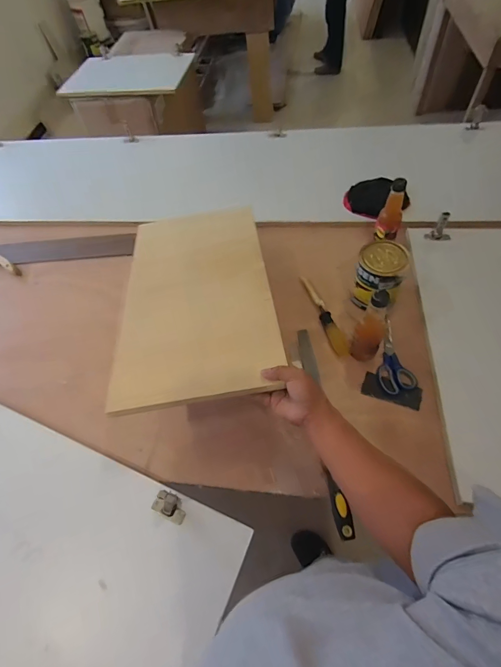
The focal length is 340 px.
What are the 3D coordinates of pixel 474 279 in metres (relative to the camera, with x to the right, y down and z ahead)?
(0.563, -0.135, 0.865)

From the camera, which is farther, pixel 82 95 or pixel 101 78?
pixel 101 78

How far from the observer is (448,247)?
2.905ft

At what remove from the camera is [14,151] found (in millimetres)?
1349

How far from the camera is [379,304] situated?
59.7cm

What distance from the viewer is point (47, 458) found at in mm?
676

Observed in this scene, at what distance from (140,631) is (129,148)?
1.457 metres

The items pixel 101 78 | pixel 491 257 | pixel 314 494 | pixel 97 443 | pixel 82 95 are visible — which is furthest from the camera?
pixel 101 78

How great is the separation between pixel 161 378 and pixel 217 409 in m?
0.170

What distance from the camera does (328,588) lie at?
369 millimetres

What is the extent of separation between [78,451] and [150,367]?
272 mm

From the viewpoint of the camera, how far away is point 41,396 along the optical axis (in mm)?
761

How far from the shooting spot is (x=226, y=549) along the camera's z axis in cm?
55.2

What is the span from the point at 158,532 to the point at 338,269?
0.710 meters

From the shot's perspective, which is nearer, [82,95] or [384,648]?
[384,648]

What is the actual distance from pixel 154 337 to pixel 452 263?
0.776 metres

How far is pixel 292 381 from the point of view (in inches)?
21.08

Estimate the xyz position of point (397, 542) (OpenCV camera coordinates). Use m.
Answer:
(0.176, 0.250, 0.412)

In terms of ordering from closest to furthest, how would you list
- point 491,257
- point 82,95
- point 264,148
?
1. point 491,257
2. point 264,148
3. point 82,95

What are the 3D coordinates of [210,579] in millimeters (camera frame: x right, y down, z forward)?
(-62, 380, 532)

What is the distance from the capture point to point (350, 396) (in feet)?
2.298

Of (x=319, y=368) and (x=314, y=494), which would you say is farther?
(x=319, y=368)

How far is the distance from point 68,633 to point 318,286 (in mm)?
843
